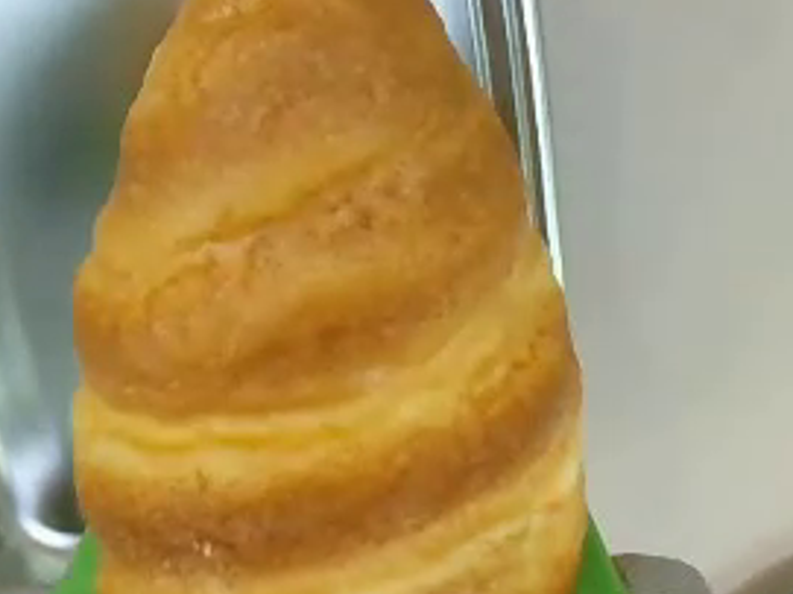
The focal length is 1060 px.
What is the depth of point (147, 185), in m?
0.10
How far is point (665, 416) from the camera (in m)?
0.25
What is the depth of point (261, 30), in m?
0.10
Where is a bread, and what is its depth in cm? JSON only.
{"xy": [329, 408], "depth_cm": 9.7}
